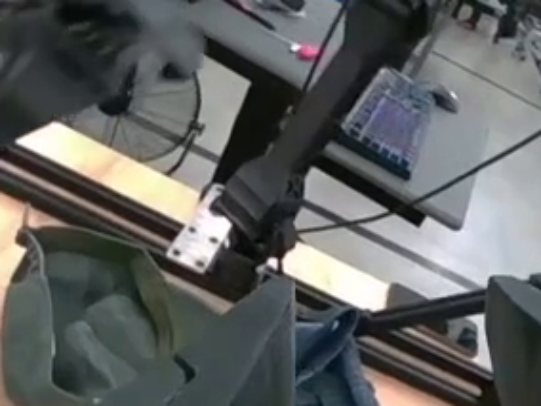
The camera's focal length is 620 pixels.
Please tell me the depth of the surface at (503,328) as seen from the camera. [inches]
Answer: Roughly 3.7 inches.
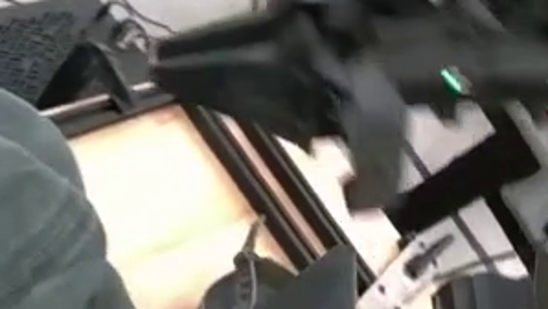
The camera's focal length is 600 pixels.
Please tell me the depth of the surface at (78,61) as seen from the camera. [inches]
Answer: Roughly 23.7 inches.
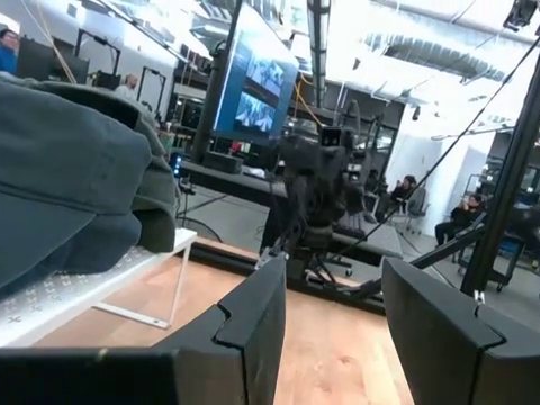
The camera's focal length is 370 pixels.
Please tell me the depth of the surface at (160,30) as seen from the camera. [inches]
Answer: Roughly 207.2 inches.
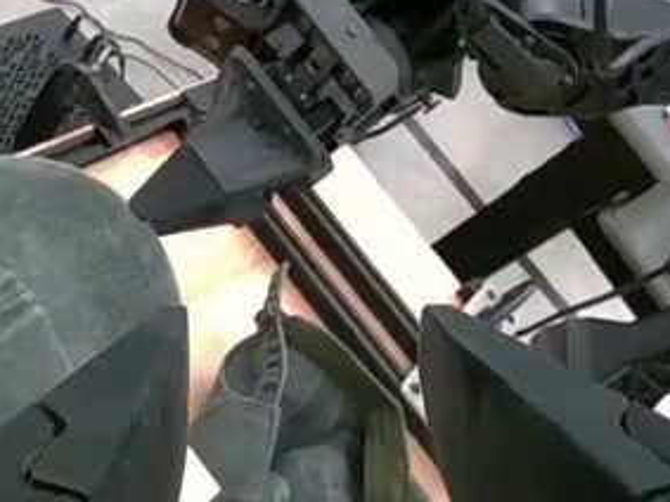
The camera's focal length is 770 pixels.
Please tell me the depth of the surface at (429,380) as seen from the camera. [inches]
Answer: Roughly 4.2 inches.
